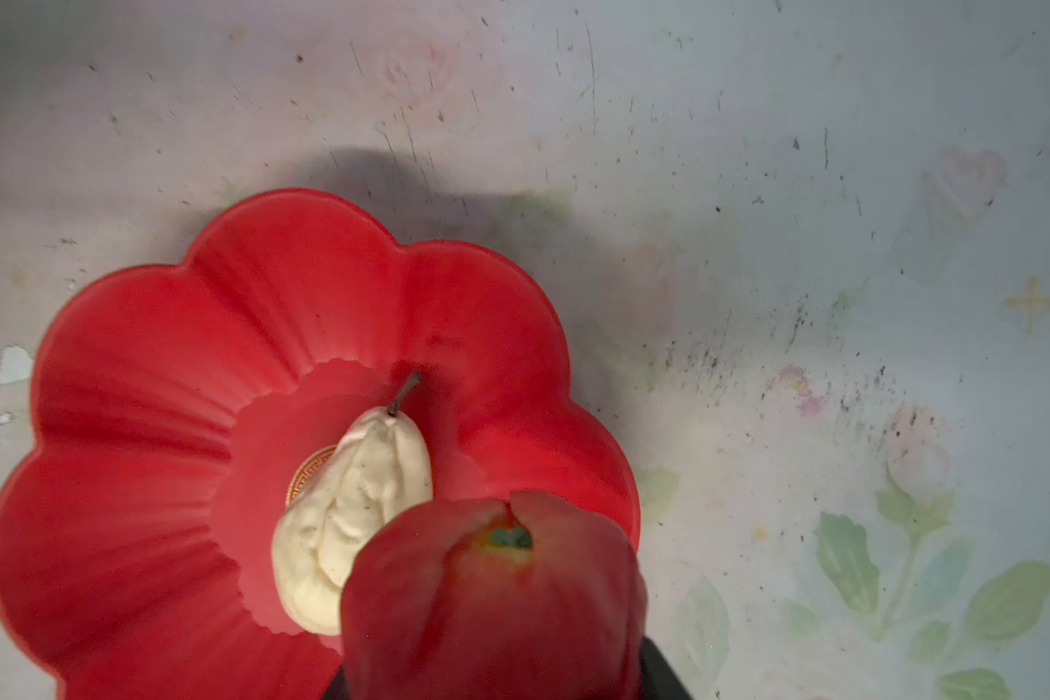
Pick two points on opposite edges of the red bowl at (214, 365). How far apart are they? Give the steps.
Actual span ≈ 24.7 cm
Edges: (18, 644), (543, 294)
Span in pixels = sqrt((543 - 18)^2 + (644 - 294)^2) = 631 px
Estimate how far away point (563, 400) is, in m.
0.198
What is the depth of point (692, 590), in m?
0.248
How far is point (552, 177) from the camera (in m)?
0.246
